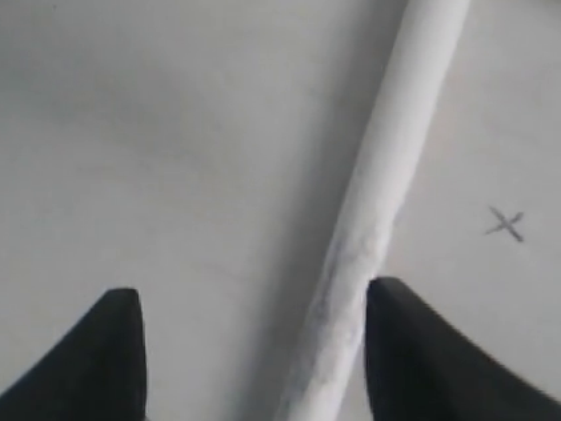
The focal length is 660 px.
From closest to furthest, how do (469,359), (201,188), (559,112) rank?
(469,359)
(559,112)
(201,188)

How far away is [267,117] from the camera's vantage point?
0.579 ft

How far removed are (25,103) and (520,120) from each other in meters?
0.140

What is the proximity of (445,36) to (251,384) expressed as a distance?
0.337 ft

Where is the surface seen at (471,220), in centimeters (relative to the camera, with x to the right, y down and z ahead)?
(4.6, 0.2, 16.4)

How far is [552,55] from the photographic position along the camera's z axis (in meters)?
0.159

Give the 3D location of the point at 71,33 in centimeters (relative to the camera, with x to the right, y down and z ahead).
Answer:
(-6.3, -5.3, 19.1)

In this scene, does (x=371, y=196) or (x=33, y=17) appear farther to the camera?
(x=33, y=17)

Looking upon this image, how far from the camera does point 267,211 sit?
6.96 inches

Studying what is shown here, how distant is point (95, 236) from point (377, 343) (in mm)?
105

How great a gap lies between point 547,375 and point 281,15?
11.0 centimetres

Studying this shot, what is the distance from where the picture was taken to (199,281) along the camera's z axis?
18.1cm

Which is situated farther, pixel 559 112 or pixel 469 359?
pixel 559 112

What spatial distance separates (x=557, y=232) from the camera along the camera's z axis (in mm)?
160

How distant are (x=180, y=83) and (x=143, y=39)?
1.8cm

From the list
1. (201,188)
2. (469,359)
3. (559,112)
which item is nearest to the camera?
(469,359)

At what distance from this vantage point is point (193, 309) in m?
0.182

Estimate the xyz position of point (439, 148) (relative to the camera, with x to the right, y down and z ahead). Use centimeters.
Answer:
(3.9, -1.6, 16.6)

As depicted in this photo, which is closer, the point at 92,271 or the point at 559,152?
the point at 559,152

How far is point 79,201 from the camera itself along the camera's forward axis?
0.625 ft

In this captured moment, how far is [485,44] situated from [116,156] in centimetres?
10.4

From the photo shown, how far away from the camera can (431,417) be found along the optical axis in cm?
8.9

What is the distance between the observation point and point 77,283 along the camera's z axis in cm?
19.0
